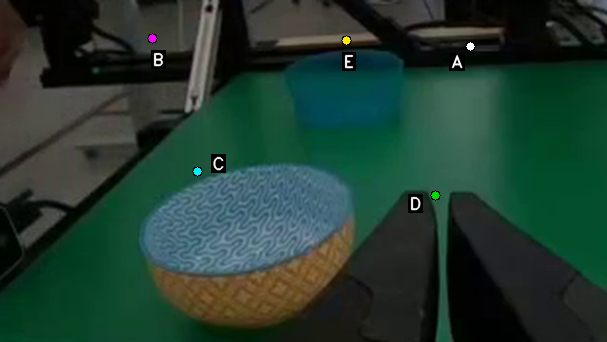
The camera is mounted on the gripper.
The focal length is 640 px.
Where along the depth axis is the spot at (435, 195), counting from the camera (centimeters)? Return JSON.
{"value_cm": 48.0}
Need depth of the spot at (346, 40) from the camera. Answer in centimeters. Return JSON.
{"value_cm": 77.2}
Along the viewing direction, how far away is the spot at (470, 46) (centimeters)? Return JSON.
{"value_cm": 73.4}
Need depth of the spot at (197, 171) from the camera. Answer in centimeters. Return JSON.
{"value_cm": 58.5}
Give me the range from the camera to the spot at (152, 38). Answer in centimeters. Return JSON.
{"value_cm": 89.7}
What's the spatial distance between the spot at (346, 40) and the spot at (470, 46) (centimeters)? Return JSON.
{"value_cm": 15.1}
